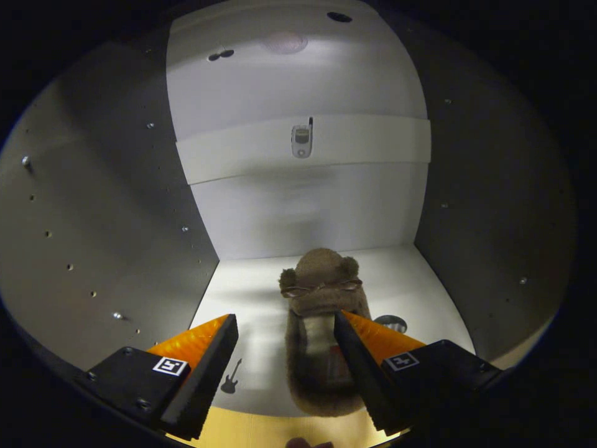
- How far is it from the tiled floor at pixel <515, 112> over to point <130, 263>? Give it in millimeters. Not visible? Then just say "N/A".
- N/A
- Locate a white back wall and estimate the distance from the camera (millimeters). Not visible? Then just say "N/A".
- <305, 211>, 279 millimeters
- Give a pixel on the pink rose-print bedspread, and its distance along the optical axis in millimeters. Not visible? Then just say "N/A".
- N/A
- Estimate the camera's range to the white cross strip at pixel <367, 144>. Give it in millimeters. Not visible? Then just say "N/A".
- 227 millimeters.
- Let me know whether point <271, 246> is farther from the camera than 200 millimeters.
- Yes.
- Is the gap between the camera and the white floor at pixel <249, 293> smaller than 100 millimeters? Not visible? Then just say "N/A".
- No.
